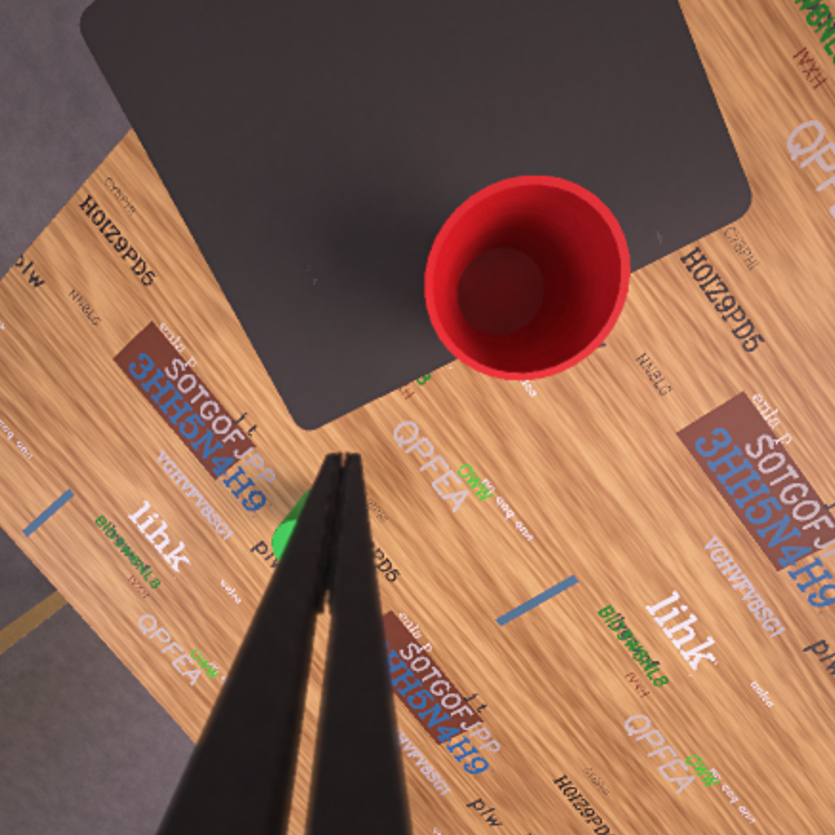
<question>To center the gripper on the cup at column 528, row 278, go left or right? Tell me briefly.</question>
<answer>The cup at column 528, row 278? right.</answer>
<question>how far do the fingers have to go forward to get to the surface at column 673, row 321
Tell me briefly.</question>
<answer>15.2 centimetres along the approach axis.</answer>
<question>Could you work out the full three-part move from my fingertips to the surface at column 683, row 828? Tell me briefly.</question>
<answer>21.2 centimetres to the right, 32.7 centimetres down and 7.5 centimetres forward in the hand's frame.</answer>
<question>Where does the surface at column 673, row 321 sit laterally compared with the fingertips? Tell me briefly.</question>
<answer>Roughly 16.4 centimetres to the right for the surface at column 673, row 321.</answer>
